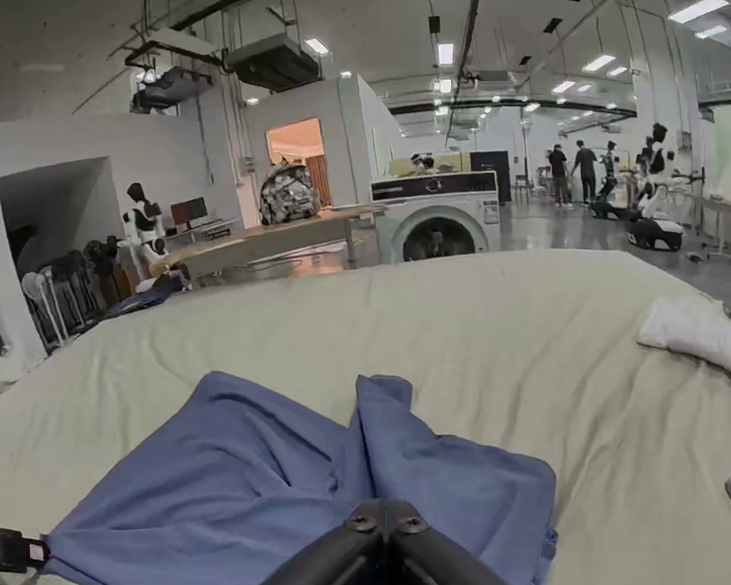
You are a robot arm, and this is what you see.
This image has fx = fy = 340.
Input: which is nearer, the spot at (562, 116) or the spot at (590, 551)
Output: The spot at (590, 551).
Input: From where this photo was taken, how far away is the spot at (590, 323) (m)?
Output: 0.514 metres.
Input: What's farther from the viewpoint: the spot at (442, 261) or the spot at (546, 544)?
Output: The spot at (442, 261).
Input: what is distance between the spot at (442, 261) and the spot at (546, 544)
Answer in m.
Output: 0.902 metres.
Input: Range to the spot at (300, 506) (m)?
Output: 0.282 metres.
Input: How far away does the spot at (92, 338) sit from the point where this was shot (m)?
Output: 0.944 metres.
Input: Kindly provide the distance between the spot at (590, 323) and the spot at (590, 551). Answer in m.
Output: 0.436 metres.
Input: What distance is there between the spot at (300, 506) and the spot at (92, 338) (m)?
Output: 1.121 metres.
